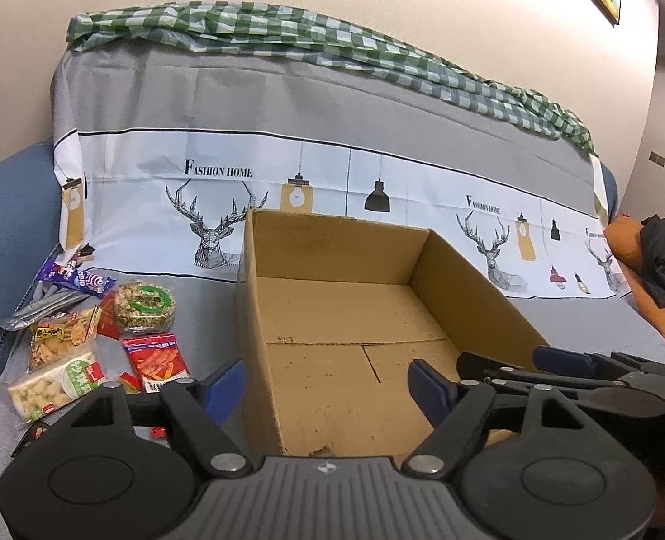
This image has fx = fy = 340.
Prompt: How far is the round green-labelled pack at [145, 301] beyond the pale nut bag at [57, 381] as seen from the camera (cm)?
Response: 14.1 cm

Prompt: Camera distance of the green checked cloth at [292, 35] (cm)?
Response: 53.5 cm

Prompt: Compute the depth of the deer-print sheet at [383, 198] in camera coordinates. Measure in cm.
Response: 68.0 cm

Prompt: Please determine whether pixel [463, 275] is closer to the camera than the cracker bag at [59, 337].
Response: no

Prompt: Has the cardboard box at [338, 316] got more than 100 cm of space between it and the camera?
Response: no

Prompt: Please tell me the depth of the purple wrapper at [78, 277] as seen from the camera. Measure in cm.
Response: 36.7 cm

